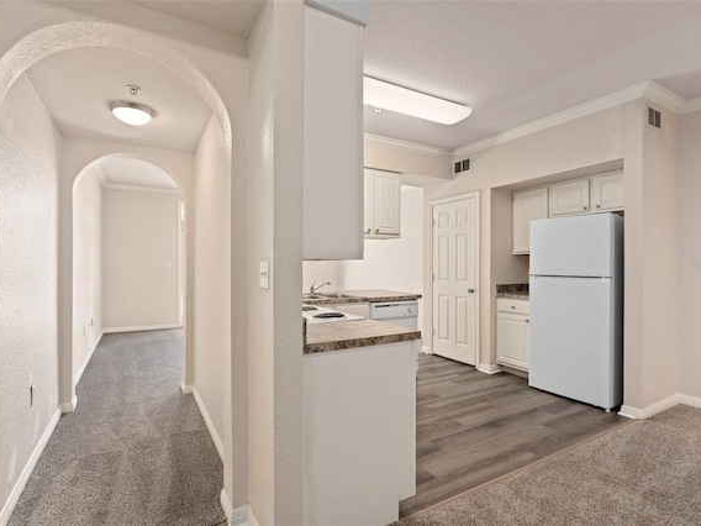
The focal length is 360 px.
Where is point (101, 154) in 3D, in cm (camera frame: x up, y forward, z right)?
(94, 305, -216)

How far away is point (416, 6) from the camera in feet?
6.51

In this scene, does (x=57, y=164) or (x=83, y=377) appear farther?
(x=83, y=377)

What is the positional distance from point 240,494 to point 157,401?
190cm

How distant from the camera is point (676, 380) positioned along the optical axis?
3261 mm

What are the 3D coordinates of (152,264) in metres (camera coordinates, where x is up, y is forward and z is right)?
(-0.04, 6.45, -3.63)

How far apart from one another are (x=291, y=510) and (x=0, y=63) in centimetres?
206

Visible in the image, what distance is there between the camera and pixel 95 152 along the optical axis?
9.91 feet

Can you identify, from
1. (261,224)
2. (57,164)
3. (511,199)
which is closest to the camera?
(261,224)

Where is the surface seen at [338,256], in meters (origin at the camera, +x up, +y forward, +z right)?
(0.03, 1.57, -0.05)

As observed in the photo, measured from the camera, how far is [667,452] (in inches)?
94.7

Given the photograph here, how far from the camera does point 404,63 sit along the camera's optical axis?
99.7 inches

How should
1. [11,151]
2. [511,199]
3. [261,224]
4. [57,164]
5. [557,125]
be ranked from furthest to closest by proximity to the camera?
[511,199] > [557,125] > [57,164] > [11,151] > [261,224]

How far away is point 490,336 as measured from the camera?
13.5 ft

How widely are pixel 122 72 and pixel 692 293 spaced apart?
15.2 feet

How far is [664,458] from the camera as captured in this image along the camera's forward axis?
233 cm

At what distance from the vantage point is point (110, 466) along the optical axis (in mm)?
2177

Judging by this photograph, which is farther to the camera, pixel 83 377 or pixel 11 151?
pixel 83 377

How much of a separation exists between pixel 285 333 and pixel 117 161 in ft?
15.0

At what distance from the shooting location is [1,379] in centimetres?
169

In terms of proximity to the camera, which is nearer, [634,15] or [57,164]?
[634,15]

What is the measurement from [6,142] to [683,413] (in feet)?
16.5

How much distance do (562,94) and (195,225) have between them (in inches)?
134
